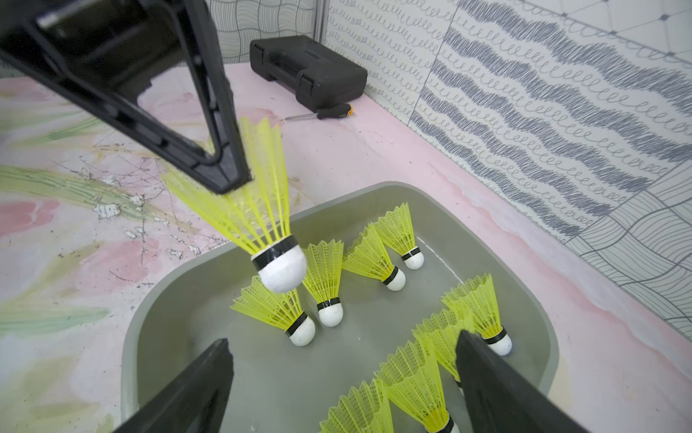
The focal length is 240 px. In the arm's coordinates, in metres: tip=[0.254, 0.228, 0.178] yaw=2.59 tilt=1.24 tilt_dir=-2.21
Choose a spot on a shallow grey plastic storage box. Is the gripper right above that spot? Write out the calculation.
Shallow grey plastic storage box: pixel (289, 381)
Where the gripper would land: (298, 410)
Offset right in the picture ≈ -0.011 m
Offset up in the picture ≈ 0.020 m
Picture right, in the arm's axes = (cos(yaw), sin(yaw)) = (cos(2.59), sin(2.59)) = (-0.852, 0.524)
Picture up, in the arm's axes = (-sin(yaw), cos(yaw)) = (-0.524, -0.852)
Move = offset right × picture right + offset up × picture up = -0.011 × (-0.852, 0.524) + 0.020 × (-0.524, -0.852) = (-0.001, -0.023) m
New position = tip + move = (0.254, 0.228) + (-0.001, -0.023) = (0.253, 0.205) m
Distance to move = √((-0.001)² + (-0.023)²) = 0.023 m
Lined up (within 0.02 m)? 0.023 ≥ 0.02, so no
